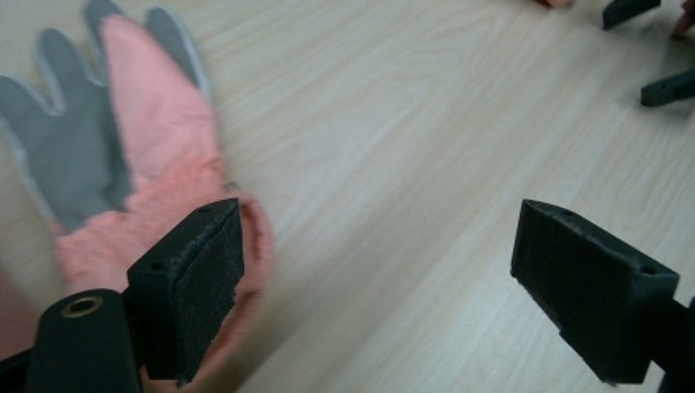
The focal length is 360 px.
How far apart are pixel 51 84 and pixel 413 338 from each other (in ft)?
0.803

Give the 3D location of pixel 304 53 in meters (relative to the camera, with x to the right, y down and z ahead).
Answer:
(-0.032, -0.106, 0.261)

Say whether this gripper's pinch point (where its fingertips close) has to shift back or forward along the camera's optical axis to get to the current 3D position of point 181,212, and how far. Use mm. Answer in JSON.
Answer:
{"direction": "forward", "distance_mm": 45}

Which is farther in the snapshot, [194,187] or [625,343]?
[194,187]

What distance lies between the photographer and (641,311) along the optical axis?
63 mm

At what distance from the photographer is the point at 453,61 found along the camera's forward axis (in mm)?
275

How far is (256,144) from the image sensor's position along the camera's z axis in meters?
0.222

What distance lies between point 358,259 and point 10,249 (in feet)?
0.594

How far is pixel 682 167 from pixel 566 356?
17.4 cm

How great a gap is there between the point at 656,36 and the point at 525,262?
359 mm

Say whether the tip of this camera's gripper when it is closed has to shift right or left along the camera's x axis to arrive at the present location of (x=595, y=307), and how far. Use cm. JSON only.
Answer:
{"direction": "right", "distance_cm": 3.9}

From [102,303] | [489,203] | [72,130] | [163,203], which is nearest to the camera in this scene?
[102,303]

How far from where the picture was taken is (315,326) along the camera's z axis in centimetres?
18.2

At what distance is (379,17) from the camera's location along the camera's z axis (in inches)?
11.33

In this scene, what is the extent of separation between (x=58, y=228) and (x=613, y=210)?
31.0 cm

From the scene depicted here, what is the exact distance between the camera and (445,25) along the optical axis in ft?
0.962

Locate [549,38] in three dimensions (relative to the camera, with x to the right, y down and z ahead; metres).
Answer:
(0.172, -0.135, 0.300)

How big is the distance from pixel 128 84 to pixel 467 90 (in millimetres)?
218

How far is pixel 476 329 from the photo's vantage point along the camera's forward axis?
189 millimetres

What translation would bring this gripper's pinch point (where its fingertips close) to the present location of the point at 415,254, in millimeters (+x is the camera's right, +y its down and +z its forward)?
(29, 26, 90)

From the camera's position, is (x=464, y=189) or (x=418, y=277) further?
(x=464, y=189)

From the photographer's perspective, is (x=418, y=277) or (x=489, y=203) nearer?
(x=418, y=277)

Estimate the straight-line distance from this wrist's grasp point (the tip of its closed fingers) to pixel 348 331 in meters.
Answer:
0.093

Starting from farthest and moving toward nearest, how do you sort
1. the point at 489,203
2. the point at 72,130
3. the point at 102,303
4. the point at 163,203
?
the point at 489,203
the point at 72,130
the point at 163,203
the point at 102,303

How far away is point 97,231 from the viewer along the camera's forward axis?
0.151 m

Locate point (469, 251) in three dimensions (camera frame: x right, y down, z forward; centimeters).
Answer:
(7.1, 3.2, 20.8)

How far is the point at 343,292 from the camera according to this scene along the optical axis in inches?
7.49
